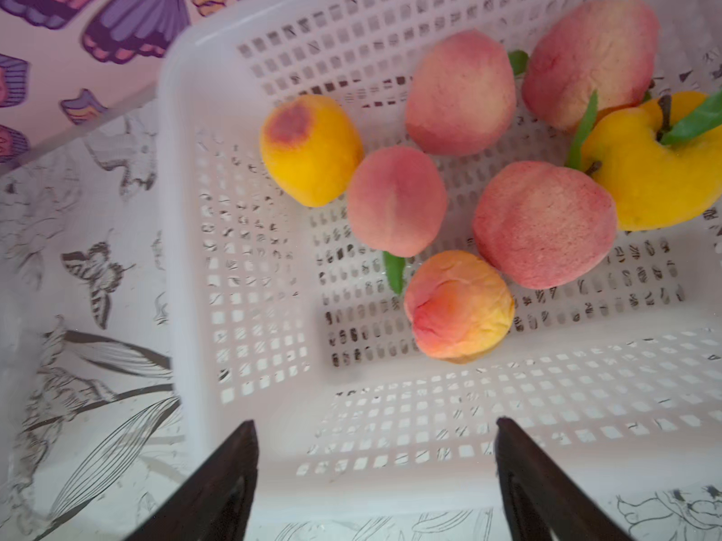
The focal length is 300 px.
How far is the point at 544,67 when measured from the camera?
7.35 inches

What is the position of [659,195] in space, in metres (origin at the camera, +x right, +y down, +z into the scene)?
(0.157, -0.037, 0.151)

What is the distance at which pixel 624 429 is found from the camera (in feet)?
0.427

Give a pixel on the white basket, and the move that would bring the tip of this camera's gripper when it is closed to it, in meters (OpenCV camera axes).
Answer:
(417, 469), offset (0.021, 0.036, 0.044)

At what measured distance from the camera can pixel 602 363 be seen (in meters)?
0.185

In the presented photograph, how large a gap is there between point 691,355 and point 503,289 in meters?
0.113

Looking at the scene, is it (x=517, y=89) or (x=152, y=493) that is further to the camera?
(x=152, y=493)

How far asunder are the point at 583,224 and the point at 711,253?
0.124 meters

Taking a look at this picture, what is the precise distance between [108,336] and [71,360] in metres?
0.050

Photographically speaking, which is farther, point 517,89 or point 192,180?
point 517,89

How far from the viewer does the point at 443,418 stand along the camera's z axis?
0.574 feet

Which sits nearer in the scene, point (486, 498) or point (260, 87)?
point (486, 498)

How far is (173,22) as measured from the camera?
0.304 meters

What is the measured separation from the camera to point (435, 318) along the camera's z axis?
16.7 centimetres

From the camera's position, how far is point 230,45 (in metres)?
0.190

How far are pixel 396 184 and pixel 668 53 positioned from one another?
0.667 ft

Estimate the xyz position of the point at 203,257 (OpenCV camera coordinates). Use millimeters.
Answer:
(-89, -7, 176)

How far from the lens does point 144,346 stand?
30.3cm
